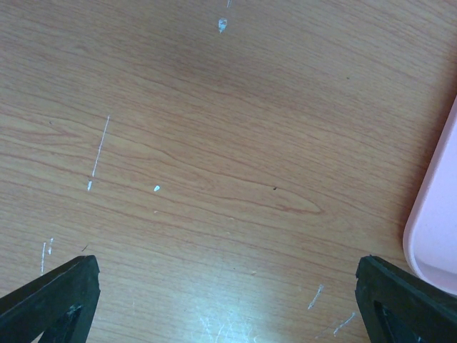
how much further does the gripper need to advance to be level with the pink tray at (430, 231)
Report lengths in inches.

The pink tray at (430, 231) is 3.4 inches ahead.

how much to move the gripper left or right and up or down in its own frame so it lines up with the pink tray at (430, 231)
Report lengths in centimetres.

It's 14.1 centimetres right and 4.6 centimetres down.

